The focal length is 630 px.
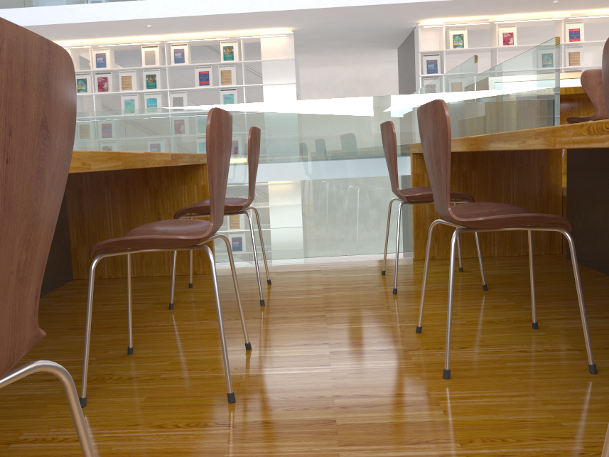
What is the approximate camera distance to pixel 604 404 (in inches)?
54.7

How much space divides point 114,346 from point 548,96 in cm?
262

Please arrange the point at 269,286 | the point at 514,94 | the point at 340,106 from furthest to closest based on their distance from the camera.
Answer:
1. the point at 340,106
2. the point at 514,94
3. the point at 269,286

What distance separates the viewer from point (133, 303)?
258 cm

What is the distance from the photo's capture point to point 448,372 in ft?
5.18

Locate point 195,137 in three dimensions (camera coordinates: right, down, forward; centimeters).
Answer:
(-56, -47, 322)

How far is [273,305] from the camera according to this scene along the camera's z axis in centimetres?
245

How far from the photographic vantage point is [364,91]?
42.7 feet

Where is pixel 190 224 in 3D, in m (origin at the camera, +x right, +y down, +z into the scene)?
(-0.33, -0.01, 1.81)

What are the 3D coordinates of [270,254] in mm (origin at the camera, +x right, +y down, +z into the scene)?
(-180, 135, 3312)

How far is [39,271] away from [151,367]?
3.94ft

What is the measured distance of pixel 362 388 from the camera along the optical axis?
1.54m

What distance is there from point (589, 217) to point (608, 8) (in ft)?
23.2

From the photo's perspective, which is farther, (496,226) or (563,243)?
(563,243)

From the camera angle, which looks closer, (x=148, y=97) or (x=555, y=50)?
(x=555, y=50)

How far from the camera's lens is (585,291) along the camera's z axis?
2462 mm

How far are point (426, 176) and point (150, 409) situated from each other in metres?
2.17

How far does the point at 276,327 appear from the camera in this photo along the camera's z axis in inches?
83.7

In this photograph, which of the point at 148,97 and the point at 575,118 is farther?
the point at 148,97

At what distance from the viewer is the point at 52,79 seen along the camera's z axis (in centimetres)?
60

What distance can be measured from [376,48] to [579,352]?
9787 mm

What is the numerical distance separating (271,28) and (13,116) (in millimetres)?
8586

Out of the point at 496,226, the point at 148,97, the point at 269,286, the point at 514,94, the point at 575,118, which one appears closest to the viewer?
the point at 496,226
